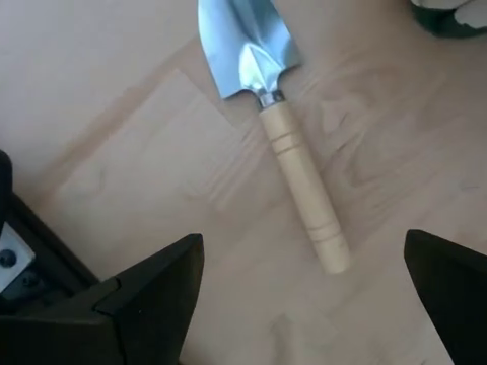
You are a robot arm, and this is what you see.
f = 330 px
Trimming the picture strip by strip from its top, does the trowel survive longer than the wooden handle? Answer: no
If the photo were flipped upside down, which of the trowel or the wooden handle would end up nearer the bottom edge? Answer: the trowel
